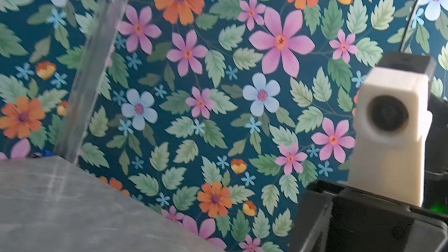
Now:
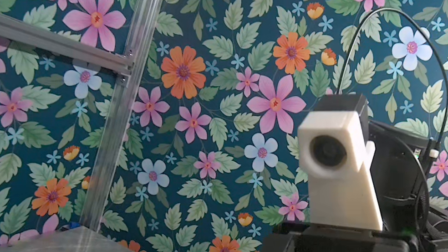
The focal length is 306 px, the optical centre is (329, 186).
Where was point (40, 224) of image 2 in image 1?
[8, 147]
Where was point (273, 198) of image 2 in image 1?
[271, 146]
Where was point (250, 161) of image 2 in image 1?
[248, 103]
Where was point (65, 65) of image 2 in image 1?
out of view
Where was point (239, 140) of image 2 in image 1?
[237, 78]
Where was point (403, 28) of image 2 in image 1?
out of view
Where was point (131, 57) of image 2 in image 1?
out of view
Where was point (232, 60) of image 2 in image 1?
out of view
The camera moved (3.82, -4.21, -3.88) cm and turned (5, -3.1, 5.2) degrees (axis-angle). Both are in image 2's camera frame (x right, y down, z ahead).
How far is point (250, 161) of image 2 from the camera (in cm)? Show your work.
In image 1: (248, 103)
Lens distortion: small, but non-square pixels can throw off triangulation
Depth by eye ≈ 77.6 cm
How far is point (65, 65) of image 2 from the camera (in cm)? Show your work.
In image 1: out of view, so can't triangulate
Depth by eye ≈ 62.8 cm
